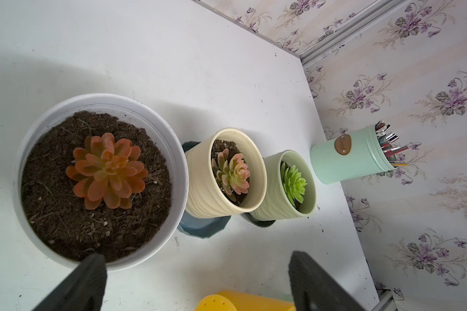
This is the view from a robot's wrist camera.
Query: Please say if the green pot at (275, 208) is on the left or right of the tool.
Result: Right
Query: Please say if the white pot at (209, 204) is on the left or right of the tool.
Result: Right
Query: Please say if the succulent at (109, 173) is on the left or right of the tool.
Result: Left
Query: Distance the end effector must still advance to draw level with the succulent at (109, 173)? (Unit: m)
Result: About 0.085 metres
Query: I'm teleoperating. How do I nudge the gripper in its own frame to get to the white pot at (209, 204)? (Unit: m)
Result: 0.012 metres right, 0.112 metres down, 0.153 metres forward
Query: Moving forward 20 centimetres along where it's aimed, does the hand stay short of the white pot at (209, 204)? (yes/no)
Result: No
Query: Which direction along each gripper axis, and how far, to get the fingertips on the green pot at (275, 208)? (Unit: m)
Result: 0.118 metres right, 0.171 metres down, 0.209 metres forward
